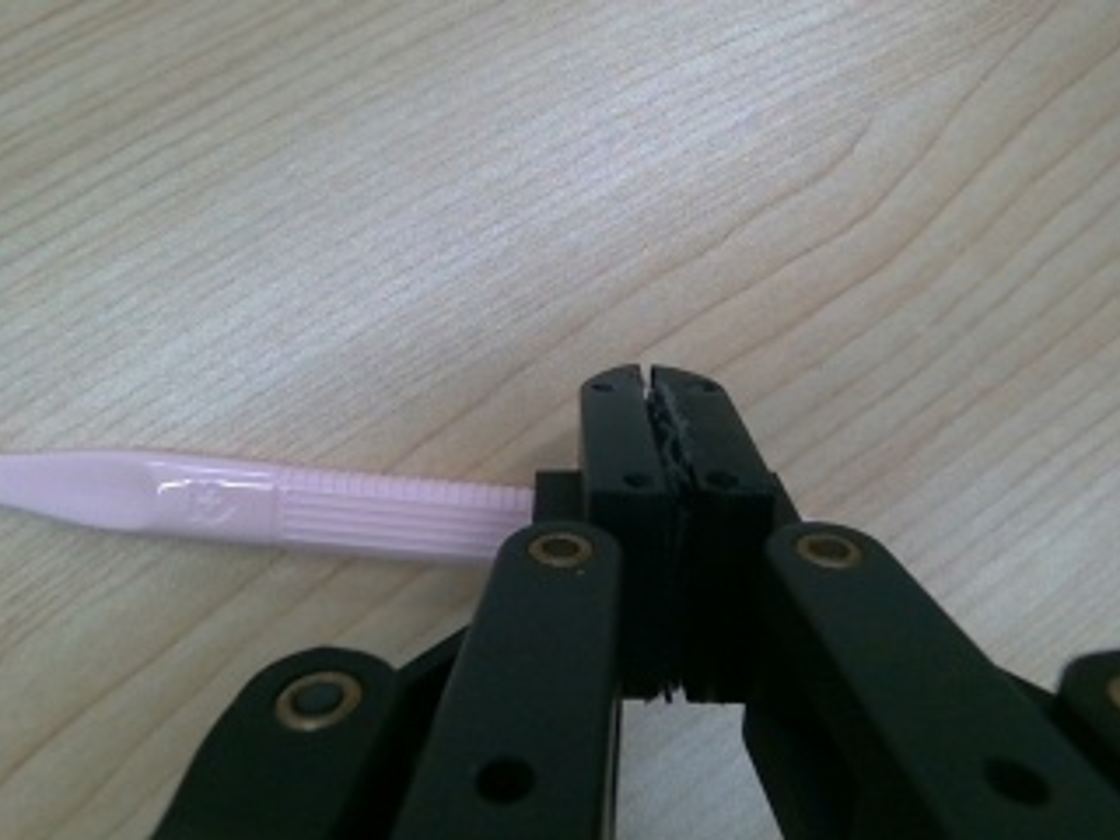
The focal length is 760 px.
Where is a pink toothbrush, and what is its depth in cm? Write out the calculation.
Position in the image: (197, 509)
Endpoints: (174, 532), (182, 456)
Apparent size = sqrt((182 - 174)^2 + (532 - 456)^2) = 76 px
Real size ≈ 1.2 cm
Distance = focal length * real size / apparent size = 760 * 1.2 / 76 = 12.0 cm
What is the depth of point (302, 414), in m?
0.117
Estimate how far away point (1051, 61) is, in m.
0.132
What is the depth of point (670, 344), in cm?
12.4
